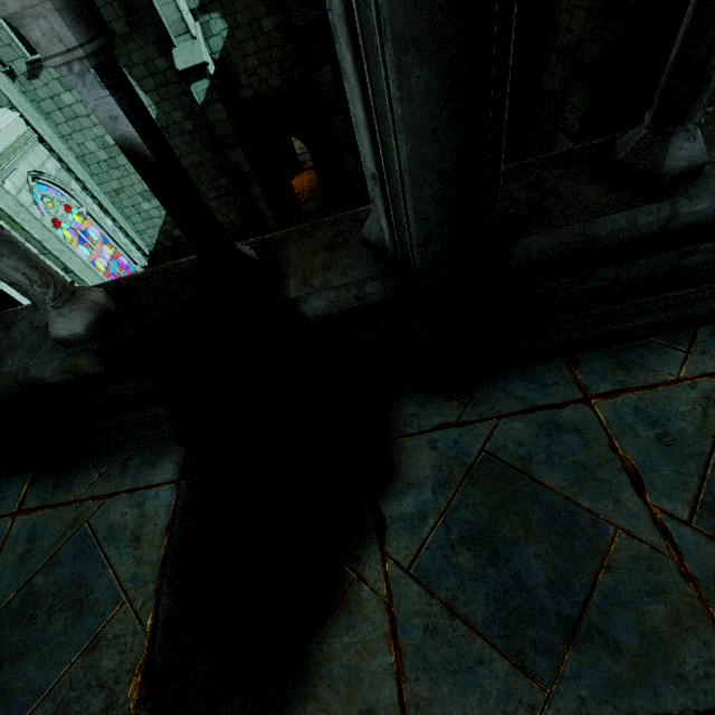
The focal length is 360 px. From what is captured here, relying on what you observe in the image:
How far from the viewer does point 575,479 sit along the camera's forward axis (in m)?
1.93

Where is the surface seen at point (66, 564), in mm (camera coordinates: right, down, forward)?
(-1921, 1368, 2359)

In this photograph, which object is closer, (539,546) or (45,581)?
(539,546)

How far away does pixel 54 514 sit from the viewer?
2.61 m

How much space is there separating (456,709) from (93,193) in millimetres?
15344

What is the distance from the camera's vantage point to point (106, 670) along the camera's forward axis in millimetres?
1950

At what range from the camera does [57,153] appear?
10.7 meters

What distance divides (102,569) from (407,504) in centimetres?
199

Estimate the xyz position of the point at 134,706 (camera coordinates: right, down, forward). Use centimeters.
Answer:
(-114, 179, 183)

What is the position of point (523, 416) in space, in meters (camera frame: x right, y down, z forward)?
(1.02, 0.36, 2.20)

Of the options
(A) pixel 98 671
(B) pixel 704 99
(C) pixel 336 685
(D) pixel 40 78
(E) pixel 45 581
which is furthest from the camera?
(D) pixel 40 78

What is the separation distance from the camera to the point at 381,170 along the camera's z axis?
138cm

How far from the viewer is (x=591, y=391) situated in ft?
7.16

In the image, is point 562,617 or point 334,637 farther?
point 334,637

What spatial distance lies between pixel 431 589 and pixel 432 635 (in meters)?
0.18

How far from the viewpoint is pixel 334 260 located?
1.96 meters

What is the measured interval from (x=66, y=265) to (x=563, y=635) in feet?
43.1

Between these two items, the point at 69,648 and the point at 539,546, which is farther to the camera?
the point at 69,648

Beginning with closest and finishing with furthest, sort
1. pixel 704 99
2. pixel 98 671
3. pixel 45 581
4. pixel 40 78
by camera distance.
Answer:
pixel 704 99, pixel 98 671, pixel 45 581, pixel 40 78

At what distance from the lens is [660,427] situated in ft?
6.50

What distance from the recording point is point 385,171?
135 cm

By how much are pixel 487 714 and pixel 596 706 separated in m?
0.43

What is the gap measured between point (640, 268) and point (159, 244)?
50.4 ft
